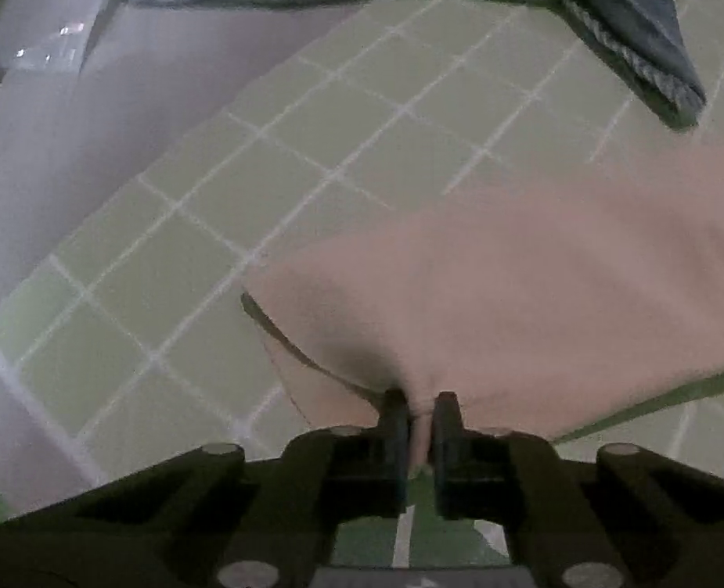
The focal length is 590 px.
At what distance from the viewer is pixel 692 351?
0.542 ft

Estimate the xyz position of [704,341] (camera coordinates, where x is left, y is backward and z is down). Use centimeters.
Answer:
(-11.1, -16.7, 1.7)

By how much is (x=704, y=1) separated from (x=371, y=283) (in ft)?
1.065

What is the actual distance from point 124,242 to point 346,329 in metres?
0.088

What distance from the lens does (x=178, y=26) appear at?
10.25 inches

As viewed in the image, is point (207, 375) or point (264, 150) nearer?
point (207, 375)

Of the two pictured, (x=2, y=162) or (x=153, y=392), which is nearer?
(x=153, y=392)

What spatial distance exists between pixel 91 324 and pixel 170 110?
10.1 centimetres

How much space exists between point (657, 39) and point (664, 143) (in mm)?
62

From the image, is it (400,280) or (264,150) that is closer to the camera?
(400,280)

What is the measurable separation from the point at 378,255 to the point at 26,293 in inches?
4.87

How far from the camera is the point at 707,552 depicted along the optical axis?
58mm

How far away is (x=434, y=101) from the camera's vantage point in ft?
0.765

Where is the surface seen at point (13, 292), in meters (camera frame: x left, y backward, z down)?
(0.124, -0.181, 0.001)

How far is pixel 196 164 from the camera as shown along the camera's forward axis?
212 mm

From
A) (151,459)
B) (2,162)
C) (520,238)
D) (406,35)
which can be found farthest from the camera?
(406,35)

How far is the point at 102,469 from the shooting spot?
15.3 cm

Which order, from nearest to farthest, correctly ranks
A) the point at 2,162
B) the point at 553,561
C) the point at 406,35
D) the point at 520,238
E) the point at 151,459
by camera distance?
the point at 553,561 → the point at 151,459 → the point at 520,238 → the point at 2,162 → the point at 406,35

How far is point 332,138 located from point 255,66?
0.059 metres

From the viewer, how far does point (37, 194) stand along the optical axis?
0.205 meters

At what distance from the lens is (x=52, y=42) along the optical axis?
0.807 feet

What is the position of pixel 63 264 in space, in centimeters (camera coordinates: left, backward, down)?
(10.6, -18.8, -0.9)

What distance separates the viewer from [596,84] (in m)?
0.246
